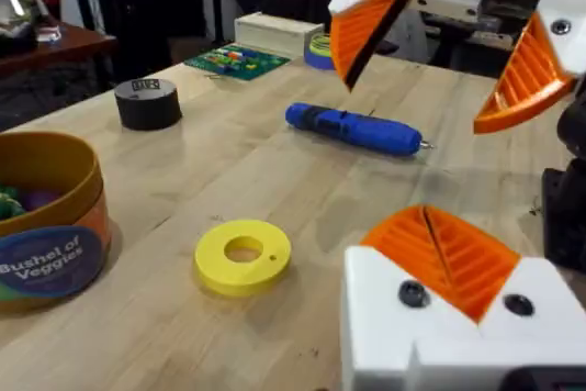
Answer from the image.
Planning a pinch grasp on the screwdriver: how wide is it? 45 millimetres
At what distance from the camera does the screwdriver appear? 566 millimetres
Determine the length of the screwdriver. 206 millimetres
